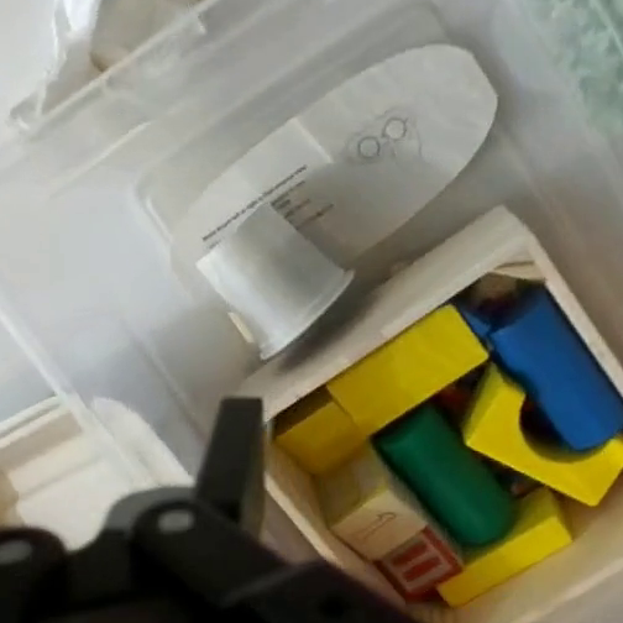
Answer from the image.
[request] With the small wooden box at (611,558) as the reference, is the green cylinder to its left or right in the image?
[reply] left
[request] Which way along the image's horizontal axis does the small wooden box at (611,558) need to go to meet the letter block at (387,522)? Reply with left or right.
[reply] left
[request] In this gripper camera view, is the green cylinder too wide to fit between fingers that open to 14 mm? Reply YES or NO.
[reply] YES.
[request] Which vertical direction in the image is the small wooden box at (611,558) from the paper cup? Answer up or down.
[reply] down
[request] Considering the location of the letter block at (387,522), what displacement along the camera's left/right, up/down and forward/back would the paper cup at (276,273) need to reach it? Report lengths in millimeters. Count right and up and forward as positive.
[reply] +43, -97, +23
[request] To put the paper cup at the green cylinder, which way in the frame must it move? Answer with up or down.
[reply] down
